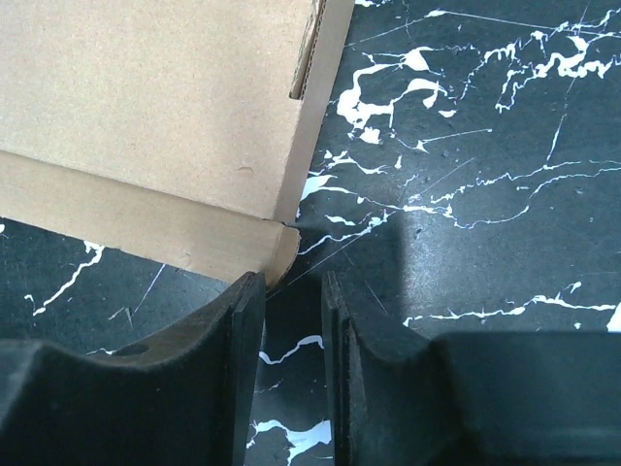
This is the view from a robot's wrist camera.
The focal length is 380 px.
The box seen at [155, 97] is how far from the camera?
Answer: 5.1 inches
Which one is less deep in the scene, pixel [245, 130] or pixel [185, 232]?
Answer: pixel [245, 130]
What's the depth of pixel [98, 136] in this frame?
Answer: 5.2 inches
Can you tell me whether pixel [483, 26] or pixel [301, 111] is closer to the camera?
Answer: pixel [301, 111]
